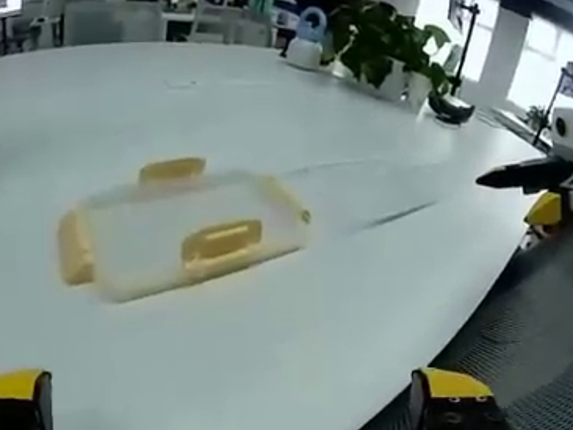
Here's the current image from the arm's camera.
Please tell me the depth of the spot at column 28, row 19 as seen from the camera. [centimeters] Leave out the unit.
212.8
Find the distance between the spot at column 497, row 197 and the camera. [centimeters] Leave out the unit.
52.7
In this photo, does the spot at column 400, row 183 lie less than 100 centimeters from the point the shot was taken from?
Yes.
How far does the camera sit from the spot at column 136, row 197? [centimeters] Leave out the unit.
27.0
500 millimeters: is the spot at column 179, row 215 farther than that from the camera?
No.
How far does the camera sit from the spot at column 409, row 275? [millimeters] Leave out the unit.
278
